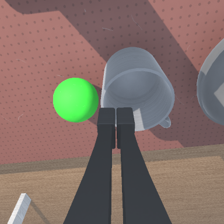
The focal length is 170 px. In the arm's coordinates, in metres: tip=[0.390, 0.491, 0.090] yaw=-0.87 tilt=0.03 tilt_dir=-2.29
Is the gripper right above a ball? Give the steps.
Ball: pixel (75, 99)
Spot straight below the gripper: (114, 77)
Offset right in the image ≈ -0.052 m
Offset up in the image ≈ -0.041 m
Image right, in the arm's axes = (cos(yaw), sin(yaw)) = (cos(-0.87), sin(-0.87)) = (0.645, -0.764)
Image up, in the arm's axes = (-sin(yaw), cos(yaw)) = (0.764, 0.645)
Move = offset right * image right + offset up * image up = -0.052 * (0.645, -0.764) + (-0.041) * (0.764, 0.645) = (-0.065, 0.013) m
Goal = tip + move = (0.390, 0.491) + (-0.065, 0.013) = (0.325, 0.504) m
Distance to move = sqrt((-0.065)^2 + 0.013^2) = 0.066 m
Lined up (within 0.02 m)? 0.066 >= 0.02, so no
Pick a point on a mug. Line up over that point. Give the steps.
Mug: pixel (137, 88)
Spot straight below the gripper: (114, 77)
Offset right in the image ≈ 0.037 m
Offset up in the image ≈ -0.055 m
Image right, in the arm's axes = (cos(yaw), sin(yaw)) = (cos(-0.87), sin(-0.87)) = (0.645, -0.764)
Image up, in the arm's axes = (-sin(yaw), cos(yaw)) = (0.764, 0.645)
Move = offset right * image right + offset up * image up = 0.037 * (0.645, -0.764) + (-0.055) * (0.764, 0.645) = (-0.018, -0.064) m
Goal = tip + move = (0.390, 0.491) + (-0.018, -0.064) = (0.372, 0.427) m
Distance to move = sqrt((-0.018)^2 + (-0.064)^2) = 0.066 m
Lined up before the move (within 0.02 m)? 0.066 >= 0.02, so no
